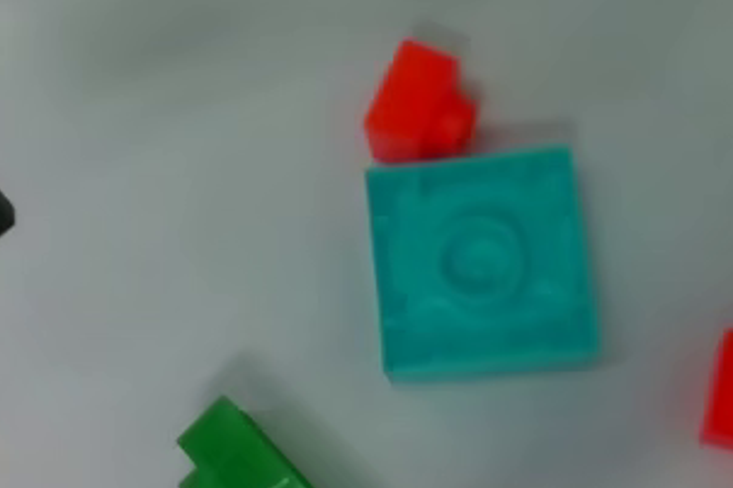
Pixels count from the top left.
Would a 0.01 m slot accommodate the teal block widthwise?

no

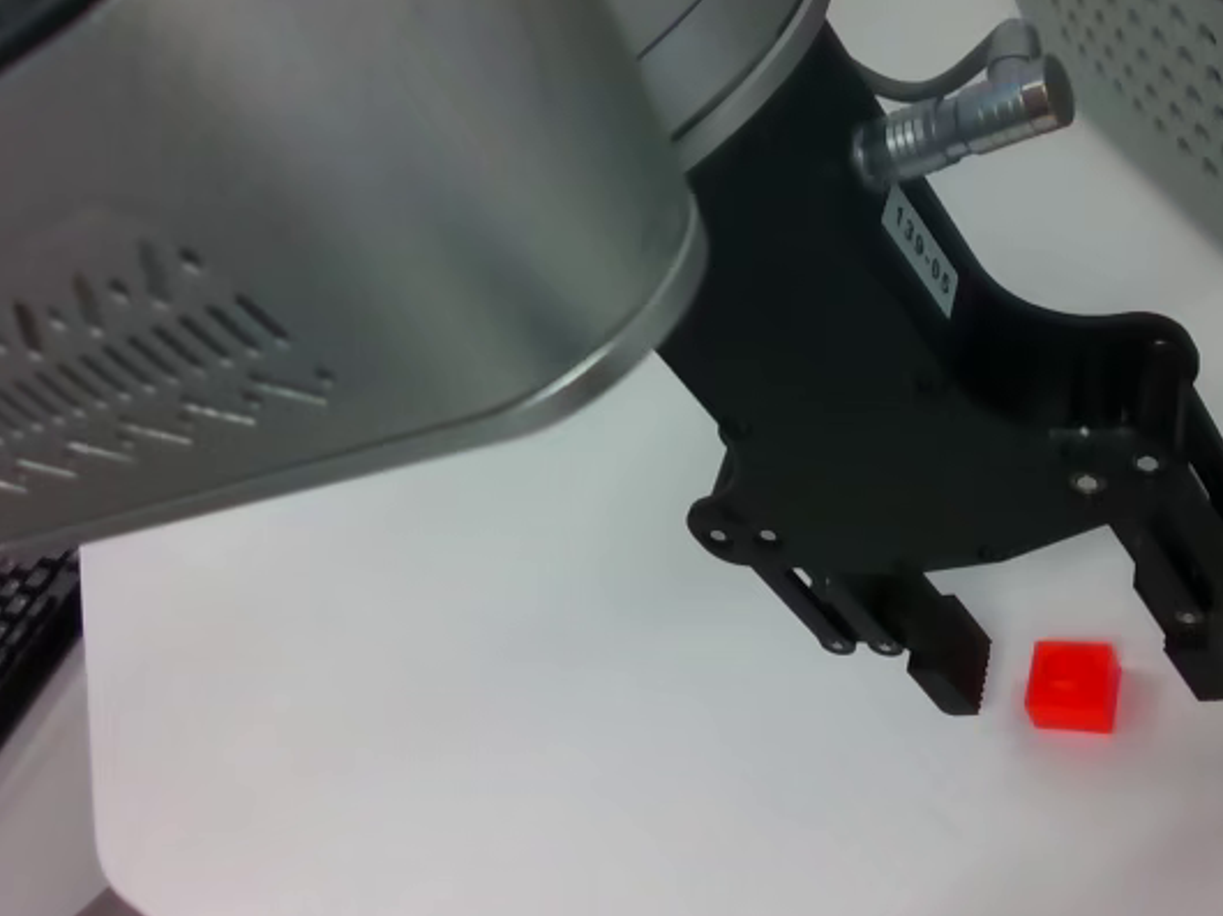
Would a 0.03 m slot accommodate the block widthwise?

yes

